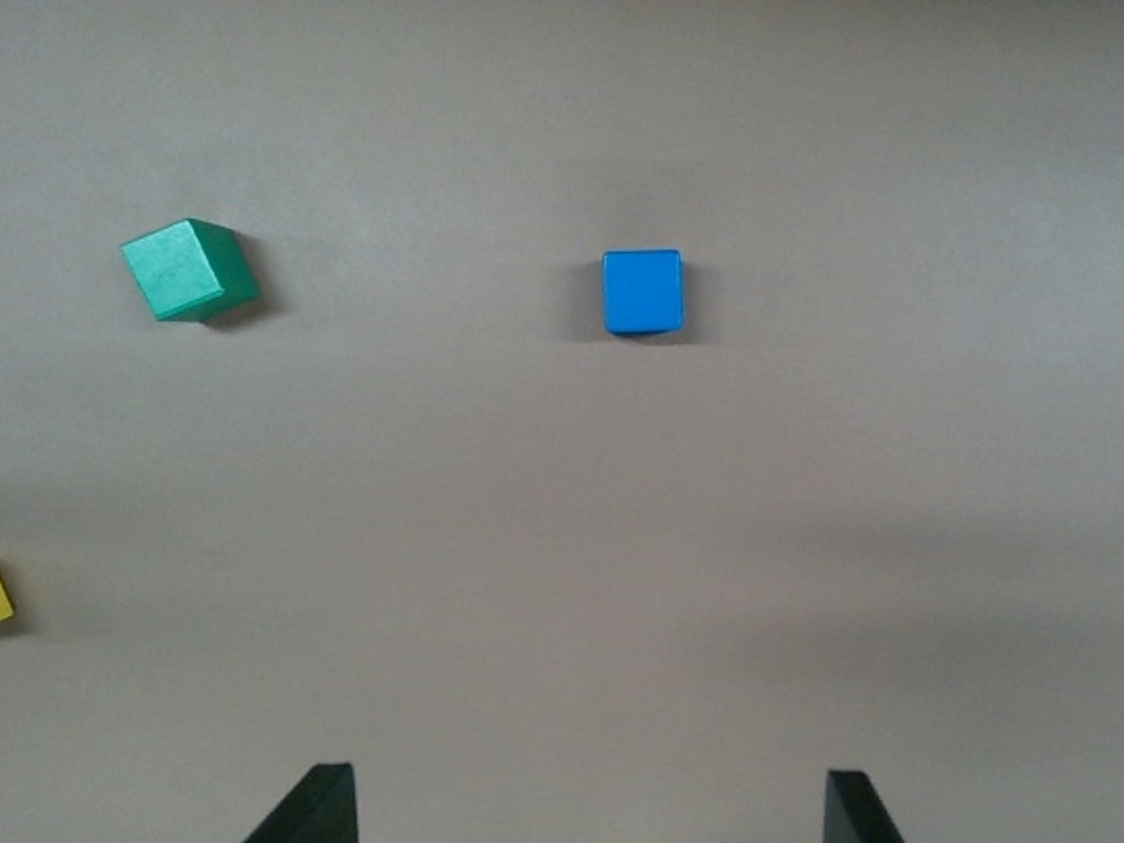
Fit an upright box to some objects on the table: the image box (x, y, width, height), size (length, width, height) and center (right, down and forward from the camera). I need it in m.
green cube: [122, 218, 138, 104]; [0.057, 0.057, 0.050]; [-0.231, -0.093, 0.555] m

